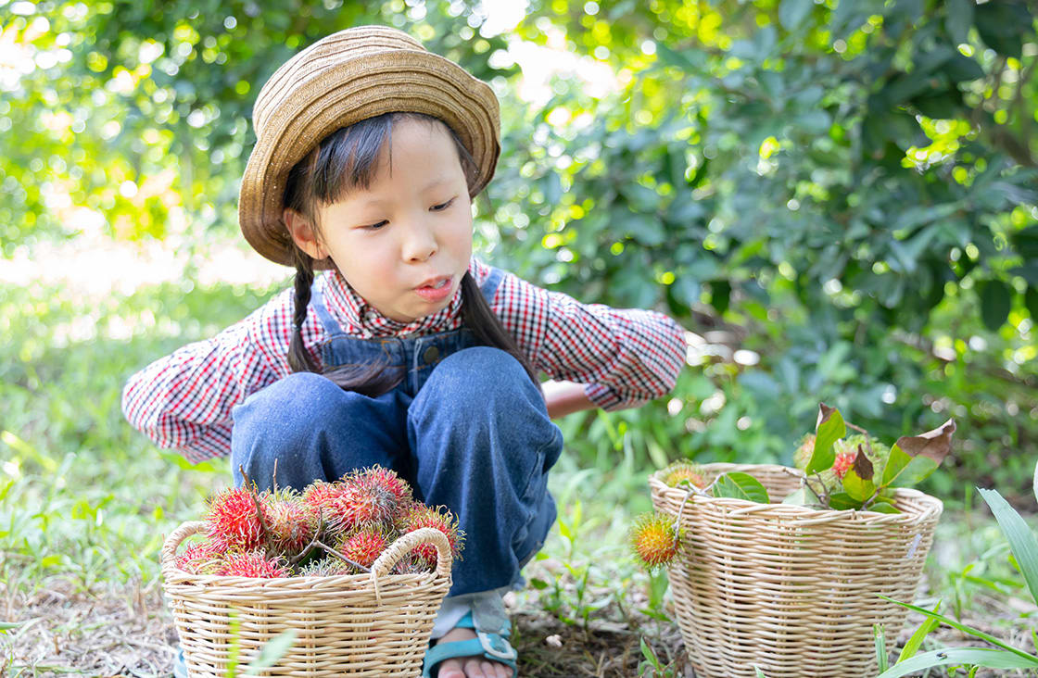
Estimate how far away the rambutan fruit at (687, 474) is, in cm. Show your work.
Edge pixels: (662, 478), (707, 481)
True size ≈ 6.5 cm
Size in pixels = √((707 − 662)² + (481 − 478)²) = 45 px
Focal length ≈ 870 px
Distance = focal length × true size / size in pixels = 870 × 6.5 / 45 = 125.7 cm
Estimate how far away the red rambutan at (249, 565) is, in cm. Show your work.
Edge pixels: (220, 569), (291, 573)
True size ≈ 7.1 cm
Size in pixels = √((291 − 220)² + (573 − 569)²) = 71 px
Distance = focal length × true size / size in pixels = 870 × 7.1 / 71 = 87.0 cm
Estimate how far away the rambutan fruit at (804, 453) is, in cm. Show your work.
Edge pixels: (813, 434), (796, 467)
True size ≈ 5.3 cm
Size in pixels = √((813 − 796)² + (467 − 434)²) = 37 px
Distance = focal length × true size / size in pixels = 870 × 5.3 / 37 = 124.6 cm
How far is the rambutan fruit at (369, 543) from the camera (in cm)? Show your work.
Edge pixels: (379, 526), (349, 559)
True size ≈ 4.7 cm
Size in pixels = √((379 − 349)² + (559 − 526)²) = 45 px
Distance = focal length × true size / size in pixels = 870 × 4.7 / 45 = 90.9 cm
